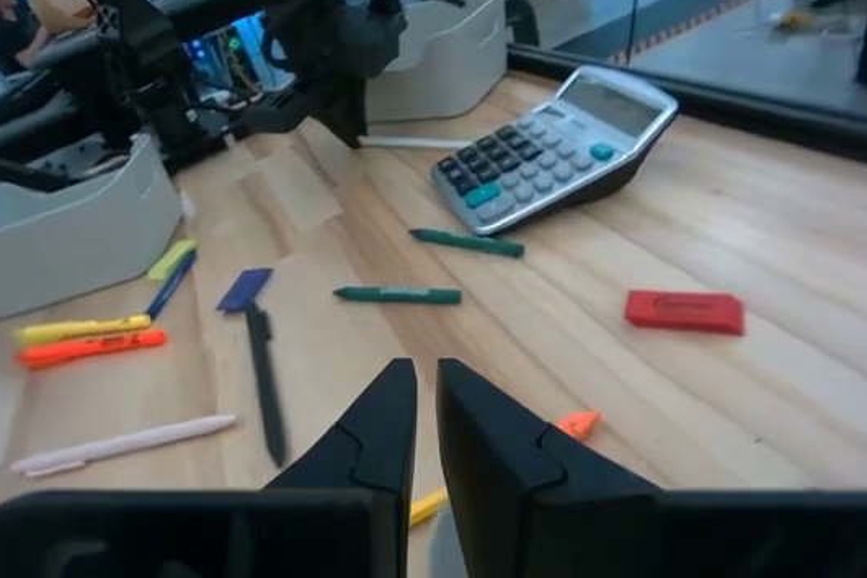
Suppose the camera were aimed squarely at the pen @ <355, 293>. Which way, right or left, should it pan to center the calculator @ <560, 159>? Answer: Right.
If the calculator @ <560, 159> and the pen @ <355, 293> swapped places, which way would the pen @ <355, 293> have to move across the image, right or left? Answer: Right.
